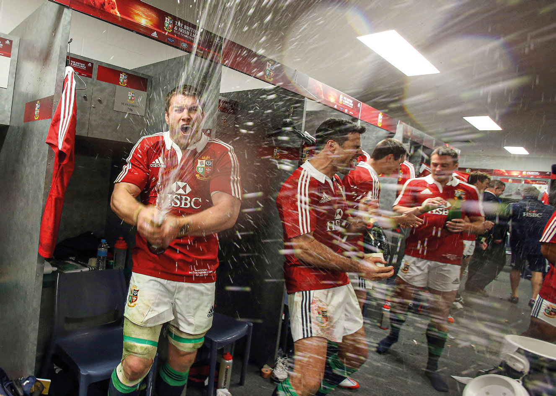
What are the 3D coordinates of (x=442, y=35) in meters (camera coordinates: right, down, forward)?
(1.21, -1.20, 2.04)

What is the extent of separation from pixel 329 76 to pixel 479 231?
2.65 m

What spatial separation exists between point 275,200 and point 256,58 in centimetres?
64

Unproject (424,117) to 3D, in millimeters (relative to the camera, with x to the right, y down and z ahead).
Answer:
(952, -525, 1801)

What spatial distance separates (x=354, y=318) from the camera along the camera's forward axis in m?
0.89

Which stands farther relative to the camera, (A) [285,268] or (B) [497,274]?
(B) [497,274]

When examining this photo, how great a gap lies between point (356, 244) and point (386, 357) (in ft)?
2.70

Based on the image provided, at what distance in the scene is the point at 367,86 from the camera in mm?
2812

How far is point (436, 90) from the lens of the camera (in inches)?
93.5

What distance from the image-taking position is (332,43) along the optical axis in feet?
8.36

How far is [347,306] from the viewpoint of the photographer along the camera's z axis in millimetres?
890

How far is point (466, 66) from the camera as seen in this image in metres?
2.16

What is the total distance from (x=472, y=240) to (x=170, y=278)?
172cm

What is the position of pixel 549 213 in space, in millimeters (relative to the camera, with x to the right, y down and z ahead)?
(925, 53, 945)

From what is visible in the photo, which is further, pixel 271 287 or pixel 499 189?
pixel 271 287

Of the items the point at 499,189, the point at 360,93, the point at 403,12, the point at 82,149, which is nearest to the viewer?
the point at 499,189

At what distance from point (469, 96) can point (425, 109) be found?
0.29 metres

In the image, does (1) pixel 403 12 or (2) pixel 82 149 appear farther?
(1) pixel 403 12

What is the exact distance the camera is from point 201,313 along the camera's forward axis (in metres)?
0.85

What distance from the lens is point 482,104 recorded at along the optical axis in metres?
1.80

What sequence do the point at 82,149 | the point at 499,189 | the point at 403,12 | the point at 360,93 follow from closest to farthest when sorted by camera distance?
the point at 499,189 → the point at 82,149 → the point at 403,12 → the point at 360,93

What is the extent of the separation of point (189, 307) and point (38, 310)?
0.42 meters

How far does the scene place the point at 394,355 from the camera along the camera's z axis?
4.93 ft
